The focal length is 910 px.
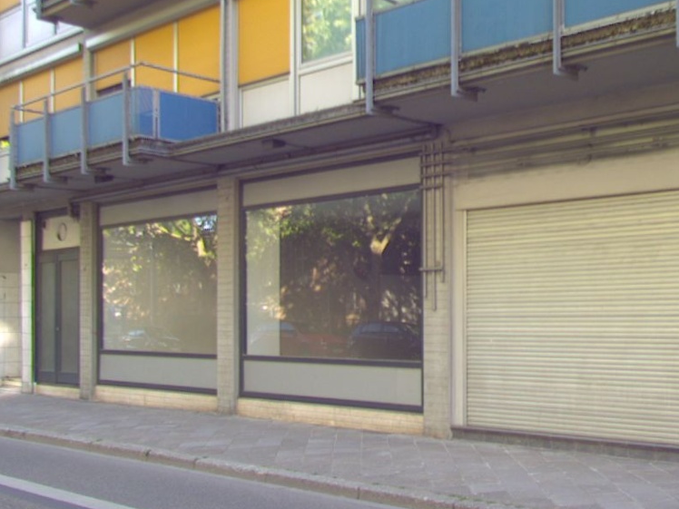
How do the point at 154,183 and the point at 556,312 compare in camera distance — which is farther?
the point at 154,183

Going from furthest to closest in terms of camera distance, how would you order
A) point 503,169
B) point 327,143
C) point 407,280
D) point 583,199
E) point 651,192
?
point 407,280 > point 327,143 > point 503,169 > point 583,199 > point 651,192

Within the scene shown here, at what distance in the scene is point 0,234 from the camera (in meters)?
19.2

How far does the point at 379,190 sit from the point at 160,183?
15.2 ft

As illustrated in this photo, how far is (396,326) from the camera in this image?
70.4 feet

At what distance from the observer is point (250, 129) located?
13216 millimetres

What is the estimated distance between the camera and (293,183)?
12.5 meters

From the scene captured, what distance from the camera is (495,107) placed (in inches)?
378

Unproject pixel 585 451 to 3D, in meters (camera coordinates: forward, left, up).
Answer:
(9.08, -2.53, -1.97)

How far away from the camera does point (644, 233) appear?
28.6ft

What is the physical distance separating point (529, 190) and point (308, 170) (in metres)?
3.60

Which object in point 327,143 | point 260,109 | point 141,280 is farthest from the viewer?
point 141,280

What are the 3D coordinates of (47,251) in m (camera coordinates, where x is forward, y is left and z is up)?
(17.55, 5.46, 0.04)

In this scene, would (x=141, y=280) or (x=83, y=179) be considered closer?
(x=83, y=179)

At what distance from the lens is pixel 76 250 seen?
1668 centimetres

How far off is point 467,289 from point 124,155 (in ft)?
17.3

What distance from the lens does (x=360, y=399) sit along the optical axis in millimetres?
11445

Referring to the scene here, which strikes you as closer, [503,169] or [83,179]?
[503,169]

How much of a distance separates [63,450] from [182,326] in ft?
19.3

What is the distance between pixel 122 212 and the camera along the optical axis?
1566 centimetres

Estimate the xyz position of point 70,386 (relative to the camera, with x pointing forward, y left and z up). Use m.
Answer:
(16.58, 4.80, -2.31)

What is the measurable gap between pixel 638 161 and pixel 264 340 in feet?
21.5

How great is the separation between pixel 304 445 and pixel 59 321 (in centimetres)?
833
